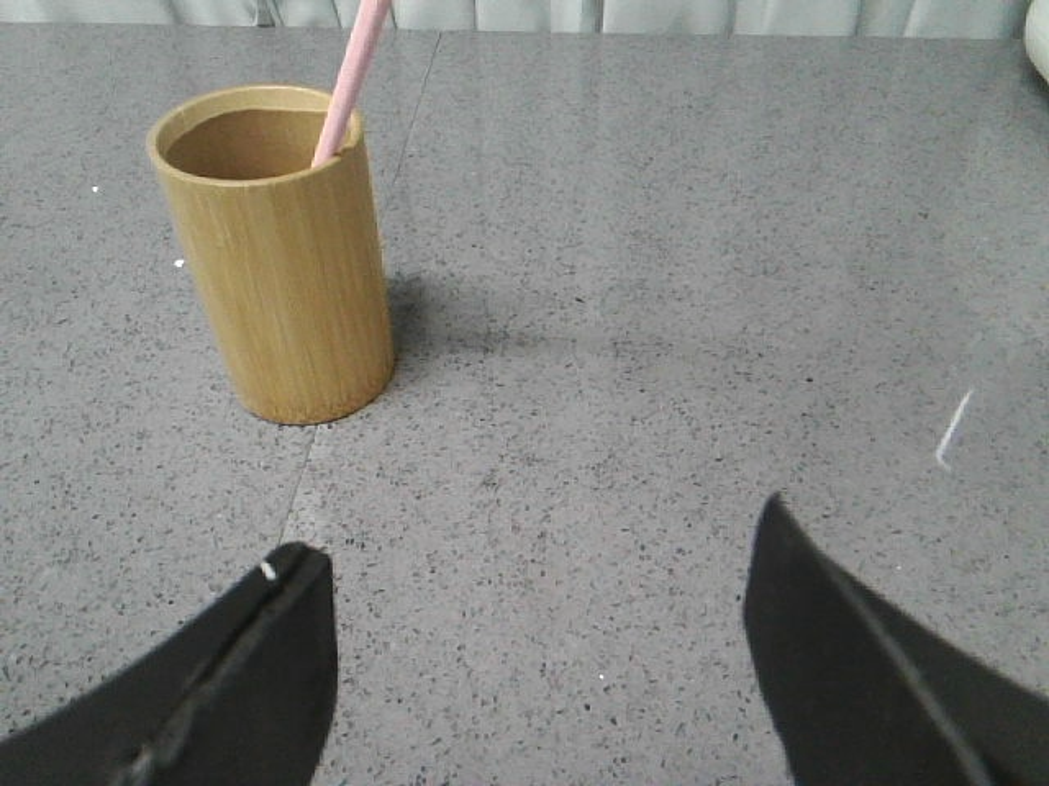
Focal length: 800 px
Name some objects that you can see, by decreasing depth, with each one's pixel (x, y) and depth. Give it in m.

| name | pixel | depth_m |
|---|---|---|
| white object | [1036, 27] | 0.595 |
| bamboo cup | [282, 254] | 0.313 |
| pink stick | [361, 51] | 0.272 |

